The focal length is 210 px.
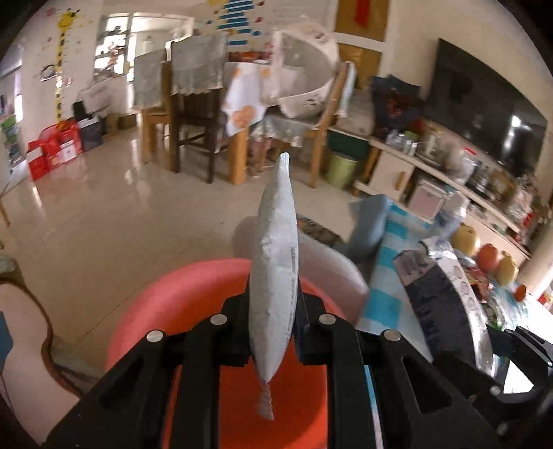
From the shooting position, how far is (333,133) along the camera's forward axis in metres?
1.35

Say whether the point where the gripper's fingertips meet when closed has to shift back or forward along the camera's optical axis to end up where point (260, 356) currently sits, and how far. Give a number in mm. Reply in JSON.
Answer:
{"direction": "back", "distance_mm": 66}

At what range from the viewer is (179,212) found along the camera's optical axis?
105.9 cm

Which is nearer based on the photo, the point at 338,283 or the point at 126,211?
the point at 338,283

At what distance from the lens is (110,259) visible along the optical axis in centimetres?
75.1

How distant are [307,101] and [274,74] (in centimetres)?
25.0

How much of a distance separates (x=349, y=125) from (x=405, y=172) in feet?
1.68

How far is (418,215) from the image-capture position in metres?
1.20

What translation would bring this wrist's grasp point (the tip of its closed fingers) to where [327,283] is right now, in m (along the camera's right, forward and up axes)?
(0.076, 0.149, -0.045)

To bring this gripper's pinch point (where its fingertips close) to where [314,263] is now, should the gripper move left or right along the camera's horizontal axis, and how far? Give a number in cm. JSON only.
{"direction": "right", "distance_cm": 5.7}

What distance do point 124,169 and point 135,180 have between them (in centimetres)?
29.6

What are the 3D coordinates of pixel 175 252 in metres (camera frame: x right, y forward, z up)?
(-0.426, 0.852, -0.117)

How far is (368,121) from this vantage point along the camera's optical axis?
1238mm

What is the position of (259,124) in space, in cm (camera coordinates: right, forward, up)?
(-8.9, 126.0, 65.8)

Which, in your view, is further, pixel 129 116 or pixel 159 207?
pixel 129 116

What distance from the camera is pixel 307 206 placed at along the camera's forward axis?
1253mm

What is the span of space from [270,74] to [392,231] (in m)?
0.97

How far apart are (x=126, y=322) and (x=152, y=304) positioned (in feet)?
0.11

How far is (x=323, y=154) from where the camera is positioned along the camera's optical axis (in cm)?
150.6

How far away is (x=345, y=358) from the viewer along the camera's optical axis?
0.169ft

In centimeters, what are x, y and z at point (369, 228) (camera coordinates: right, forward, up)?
(18.1, 36.9, -0.4)

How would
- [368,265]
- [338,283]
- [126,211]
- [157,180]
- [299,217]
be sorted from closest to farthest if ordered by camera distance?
[338,283] < [368,265] < [299,217] < [126,211] < [157,180]

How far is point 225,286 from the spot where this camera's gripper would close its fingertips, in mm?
99

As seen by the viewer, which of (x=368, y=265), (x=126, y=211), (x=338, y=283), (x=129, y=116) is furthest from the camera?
(x=129, y=116)

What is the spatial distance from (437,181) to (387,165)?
39.8 cm

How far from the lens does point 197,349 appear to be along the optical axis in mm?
57

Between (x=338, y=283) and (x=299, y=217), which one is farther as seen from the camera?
(x=299, y=217)
